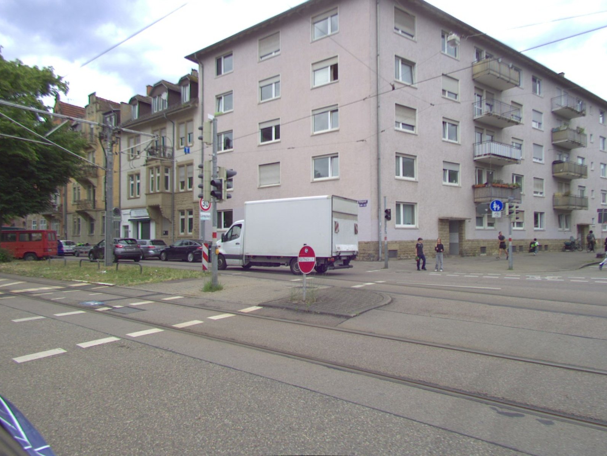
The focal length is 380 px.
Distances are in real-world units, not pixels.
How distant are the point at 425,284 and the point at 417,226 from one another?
1182cm

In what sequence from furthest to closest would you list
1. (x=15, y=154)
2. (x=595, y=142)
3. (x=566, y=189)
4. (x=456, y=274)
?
1. (x=595, y=142)
2. (x=566, y=189)
3. (x=15, y=154)
4. (x=456, y=274)

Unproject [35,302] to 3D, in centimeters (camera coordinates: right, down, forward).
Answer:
(-662, 179, 949)

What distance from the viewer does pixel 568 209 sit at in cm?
3420

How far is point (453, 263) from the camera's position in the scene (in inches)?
869

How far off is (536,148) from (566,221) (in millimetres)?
8626

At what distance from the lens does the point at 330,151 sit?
22901mm

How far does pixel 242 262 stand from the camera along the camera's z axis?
16.4m

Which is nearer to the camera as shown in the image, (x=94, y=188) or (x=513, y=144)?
(x=513, y=144)

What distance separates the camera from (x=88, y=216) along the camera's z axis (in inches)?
1562

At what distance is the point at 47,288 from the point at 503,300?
523 inches

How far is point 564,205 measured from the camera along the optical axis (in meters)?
33.0

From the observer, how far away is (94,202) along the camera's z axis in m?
40.3

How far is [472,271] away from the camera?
17.9 meters

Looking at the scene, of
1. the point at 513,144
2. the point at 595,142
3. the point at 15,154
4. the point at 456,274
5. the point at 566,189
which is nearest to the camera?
the point at 456,274

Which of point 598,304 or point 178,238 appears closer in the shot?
point 598,304

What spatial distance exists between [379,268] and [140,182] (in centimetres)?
2526

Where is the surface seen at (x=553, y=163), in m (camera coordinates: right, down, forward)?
(22.60, -5.67, 33.67)

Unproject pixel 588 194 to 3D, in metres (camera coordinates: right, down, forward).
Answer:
(29.52, -3.35, 38.51)

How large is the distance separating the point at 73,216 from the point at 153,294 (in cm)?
3938

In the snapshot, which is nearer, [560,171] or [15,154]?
[15,154]

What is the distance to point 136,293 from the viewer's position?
10632 mm

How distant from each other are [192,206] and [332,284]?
69.1 feet
